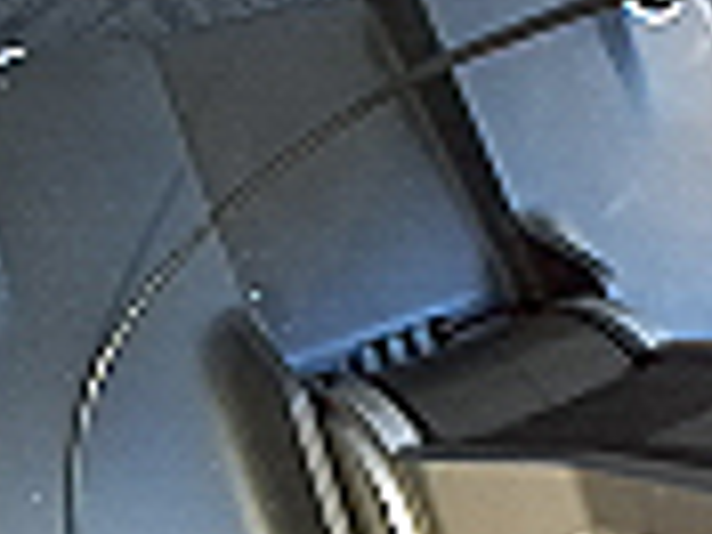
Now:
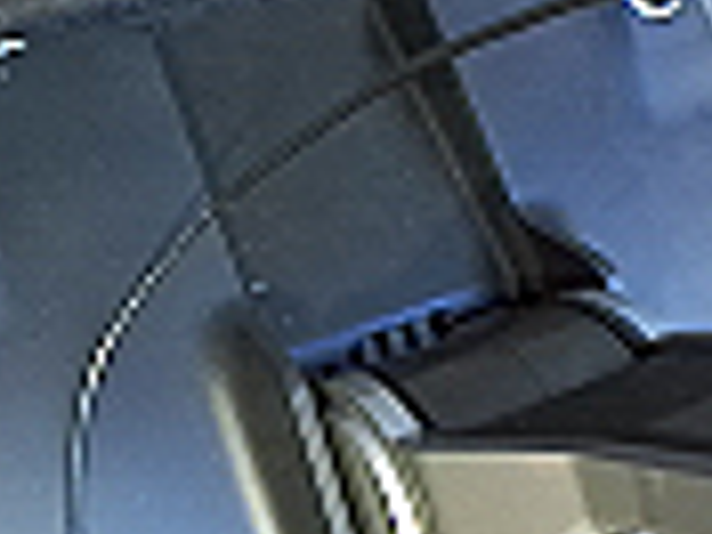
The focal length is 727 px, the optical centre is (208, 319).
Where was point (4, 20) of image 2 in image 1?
out of view
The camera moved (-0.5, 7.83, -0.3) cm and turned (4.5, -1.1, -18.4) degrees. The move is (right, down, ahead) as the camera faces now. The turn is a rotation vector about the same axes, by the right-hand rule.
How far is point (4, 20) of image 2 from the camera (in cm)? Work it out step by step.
Same point in image 1: out of view, so can't triangulate
Estimated depth: about 67.5 cm
